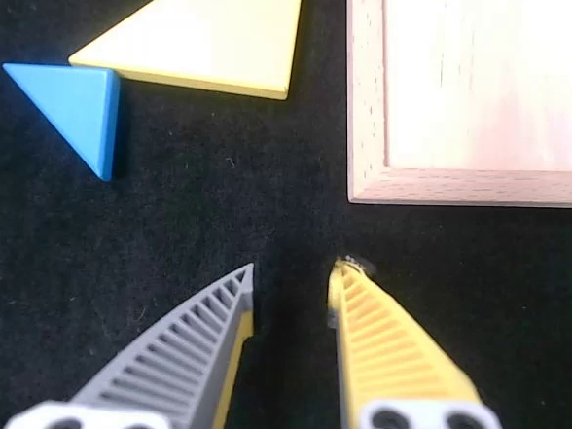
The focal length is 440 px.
What's the depth to pixel [534, 407]?
[A] 22.6cm [B] 13.3cm
Answer: B
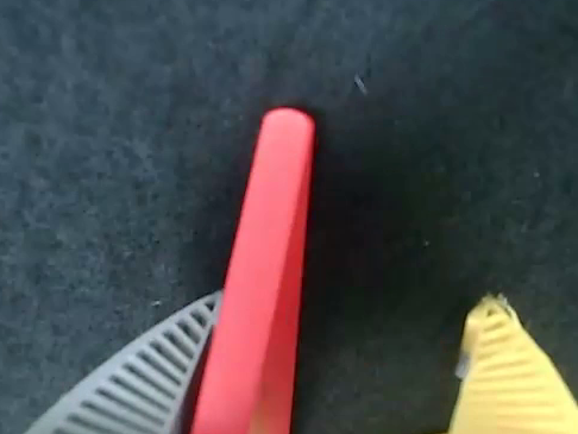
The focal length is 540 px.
What's the depth to pixel [397, 382]?
[A] 22.9cm [B] 11.1cm [C] 5.3cm [D] 47.5cm
Answer: B
